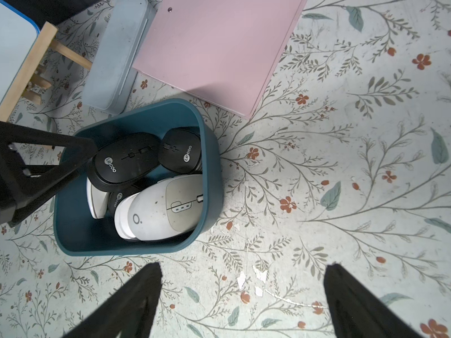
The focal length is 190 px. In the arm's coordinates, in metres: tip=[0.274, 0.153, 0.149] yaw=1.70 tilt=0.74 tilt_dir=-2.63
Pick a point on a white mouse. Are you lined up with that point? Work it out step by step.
White mouse: at (163, 208)
Spot straight below the gripper: (284, 236)
Offset right in the picture ≈ -0.120 m
Offset up in the picture ≈ 0.031 m
Picture right, in the arm's axes = (cos(yaw), sin(yaw)) = (cos(1.70), sin(1.70)) = (-0.129, 0.992)
Picture up, in the arm's axes = (-sin(yaw), cos(yaw)) = (-0.992, -0.129)
Move = offset right · picture right + offset up · picture up = -0.120 · (-0.129, 0.992) + 0.031 · (-0.992, -0.129) = (-0.015, -0.123) m
Target = tip + move = (0.274, 0.153) + (-0.015, -0.123) = (0.259, 0.030) m
Length of the move = √((-0.015)² + (-0.123)²) = 0.124 m
Lined up (within 0.02 m)? 0.124 ≥ 0.02, so no
